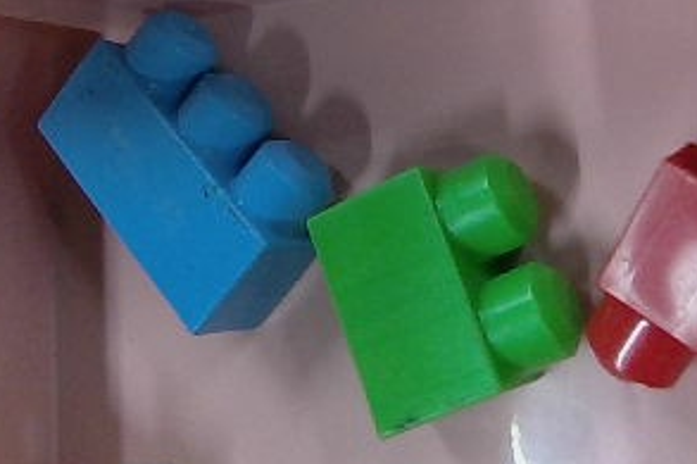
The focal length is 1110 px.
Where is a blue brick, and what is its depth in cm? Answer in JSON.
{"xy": [162, 136], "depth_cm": 34.1}
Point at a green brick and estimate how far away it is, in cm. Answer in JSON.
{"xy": [453, 327], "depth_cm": 28.9}
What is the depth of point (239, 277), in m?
0.324
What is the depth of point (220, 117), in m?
0.340
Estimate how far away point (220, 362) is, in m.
0.363
